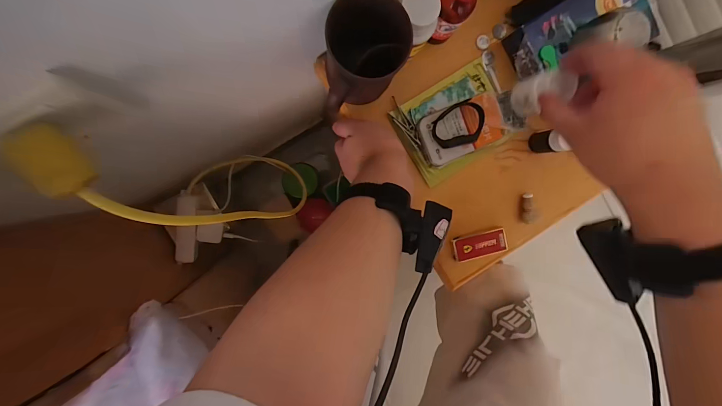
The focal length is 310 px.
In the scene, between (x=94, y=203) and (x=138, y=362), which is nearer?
(x=94, y=203)

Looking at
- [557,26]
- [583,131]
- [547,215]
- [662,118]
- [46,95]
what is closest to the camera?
[46,95]

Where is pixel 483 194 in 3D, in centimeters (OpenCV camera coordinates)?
(17.0, -1.2, 43.2)

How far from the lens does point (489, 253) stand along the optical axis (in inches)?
17.10

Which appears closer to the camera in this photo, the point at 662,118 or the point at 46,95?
the point at 46,95

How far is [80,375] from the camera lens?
30.6 centimetres

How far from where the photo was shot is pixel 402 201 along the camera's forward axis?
0.315 metres

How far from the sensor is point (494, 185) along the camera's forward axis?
43.2 centimetres

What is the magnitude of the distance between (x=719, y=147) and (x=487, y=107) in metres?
0.655

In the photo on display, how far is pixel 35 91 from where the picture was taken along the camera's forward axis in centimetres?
17.6

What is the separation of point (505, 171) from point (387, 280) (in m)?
0.266

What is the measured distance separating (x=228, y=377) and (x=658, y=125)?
1.015 ft

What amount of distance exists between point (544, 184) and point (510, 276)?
0.265m

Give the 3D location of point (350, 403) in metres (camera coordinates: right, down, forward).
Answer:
(-0.007, 0.129, 0.200)

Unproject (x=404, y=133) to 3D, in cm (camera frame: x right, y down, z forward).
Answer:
(5.6, -8.9, 40.5)

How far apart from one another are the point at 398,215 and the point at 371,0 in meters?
0.204

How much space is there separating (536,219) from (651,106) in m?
0.262

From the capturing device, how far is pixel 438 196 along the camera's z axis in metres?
0.422

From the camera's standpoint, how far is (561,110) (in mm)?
270

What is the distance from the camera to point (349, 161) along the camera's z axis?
40.0cm

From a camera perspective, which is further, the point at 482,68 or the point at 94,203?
the point at 482,68

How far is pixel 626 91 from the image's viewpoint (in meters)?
0.216

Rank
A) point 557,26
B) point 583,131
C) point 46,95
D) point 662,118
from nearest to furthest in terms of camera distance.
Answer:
point 46,95
point 662,118
point 583,131
point 557,26
